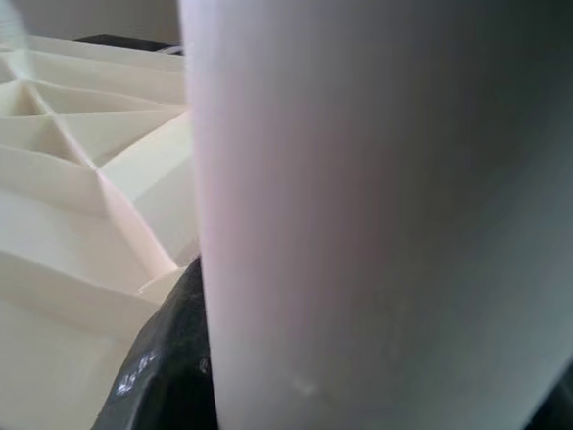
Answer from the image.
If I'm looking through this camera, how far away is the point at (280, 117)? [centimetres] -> 5.0 cm from the camera.
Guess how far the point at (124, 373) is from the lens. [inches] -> Approximately 2.4 in.
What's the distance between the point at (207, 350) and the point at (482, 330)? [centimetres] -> Around 4.1 cm.
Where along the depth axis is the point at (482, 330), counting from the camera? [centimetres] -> 5.3 cm or so.
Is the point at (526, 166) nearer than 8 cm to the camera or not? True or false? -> true
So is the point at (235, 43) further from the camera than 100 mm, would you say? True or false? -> false
